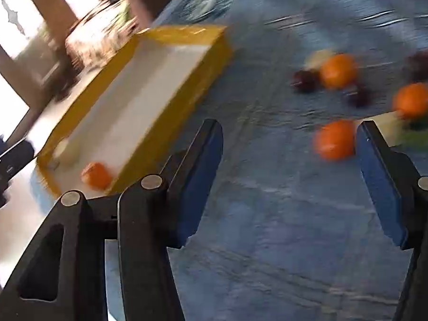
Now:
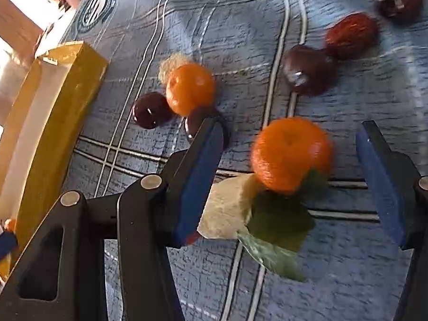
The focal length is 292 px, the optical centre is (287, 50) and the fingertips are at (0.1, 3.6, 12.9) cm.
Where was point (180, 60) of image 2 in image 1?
[330, 53]
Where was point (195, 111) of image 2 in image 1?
[346, 84]
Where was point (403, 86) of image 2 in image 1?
out of view
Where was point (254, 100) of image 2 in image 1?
[383, 81]
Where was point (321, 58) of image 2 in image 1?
out of view
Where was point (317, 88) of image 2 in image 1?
[426, 76]
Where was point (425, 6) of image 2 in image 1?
out of view
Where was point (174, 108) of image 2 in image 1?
[330, 80]
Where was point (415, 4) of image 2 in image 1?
out of view
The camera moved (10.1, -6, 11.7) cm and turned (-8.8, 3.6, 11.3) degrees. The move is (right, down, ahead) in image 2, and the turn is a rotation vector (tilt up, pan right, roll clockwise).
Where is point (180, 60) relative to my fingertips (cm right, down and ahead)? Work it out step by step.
In image 1: (330, 53)
Lens distortion: small
Corrected for the turn = (330, 53) rotated by (8.8, -3.6, -11.3) degrees = (307, 2)
Shift in x = 307 − 180 = 127 px
Pixels from centre = 307 − 287 = 20 px
Depth = (focal length × move right − pixels from centre × move ahead) / shift = (292 × 10.1 − 20 × 11.7) / 127 = (2949.2 − 234) / 127 = 2715.2 / 127 = 21.4 cm
Right of the camera ≈ -8.3 cm
Down from the camera ≈ 0.8 cm
From the fingertips = (right, down, depth) − fingertips = (-8.3, 0.8, 21.4) − (0.1, 3.6, 12.9) = (-8.4, -2.8, 8.5) cm
Would the fingertips close on that exact spot? no
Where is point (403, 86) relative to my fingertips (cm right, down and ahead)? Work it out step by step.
In image 1: out of view, so can't triangulate
Depth ≈ 13.8 cm
Right of the camera ≈ 5.8 cm
Down from the camera ≈ 1.9 cm
From the fingertips = (right, down, depth) − fingertips = (5.8, 1.9, 13.8) − (0.1, 3.6, 12.9) = (5.7, -1.7, 0.9) cm
Would the fingertips close on that exact spot? no
